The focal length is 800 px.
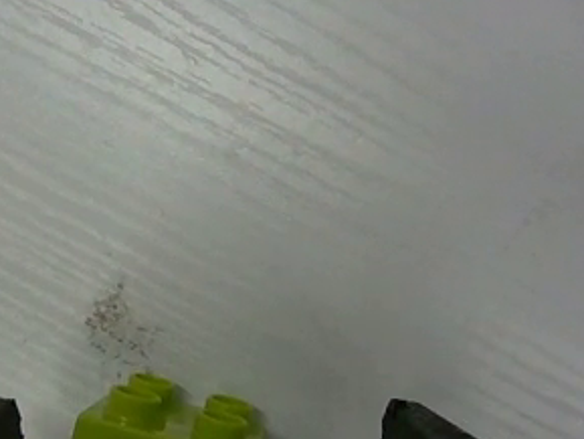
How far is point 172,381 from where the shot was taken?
0.517ft

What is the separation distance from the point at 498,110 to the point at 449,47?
15 mm

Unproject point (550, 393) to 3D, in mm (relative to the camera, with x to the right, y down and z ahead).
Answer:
(50, 34, 158)

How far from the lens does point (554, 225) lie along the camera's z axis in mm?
159

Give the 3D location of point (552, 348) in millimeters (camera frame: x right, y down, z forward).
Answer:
(50, 25, 158)

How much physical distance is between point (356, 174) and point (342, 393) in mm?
43

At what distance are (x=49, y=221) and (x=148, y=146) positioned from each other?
25 millimetres

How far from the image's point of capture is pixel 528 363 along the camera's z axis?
0.518 ft

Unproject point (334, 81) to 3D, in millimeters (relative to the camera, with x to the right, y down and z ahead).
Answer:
(8, -26, 161)

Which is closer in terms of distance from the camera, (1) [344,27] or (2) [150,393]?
(2) [150,393]

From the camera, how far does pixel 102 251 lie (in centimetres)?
15.9

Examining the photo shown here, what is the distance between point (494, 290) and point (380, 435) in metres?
0.036

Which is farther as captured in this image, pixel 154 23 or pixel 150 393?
pixel 154 23

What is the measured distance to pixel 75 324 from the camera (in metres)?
0.158

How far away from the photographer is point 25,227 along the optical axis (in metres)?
0.159

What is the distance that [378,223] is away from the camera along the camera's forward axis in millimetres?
159

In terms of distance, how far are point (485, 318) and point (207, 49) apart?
7.6cm

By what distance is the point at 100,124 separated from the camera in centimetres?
16.0

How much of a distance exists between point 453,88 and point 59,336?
0.092m

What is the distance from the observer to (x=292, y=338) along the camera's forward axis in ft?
0.519
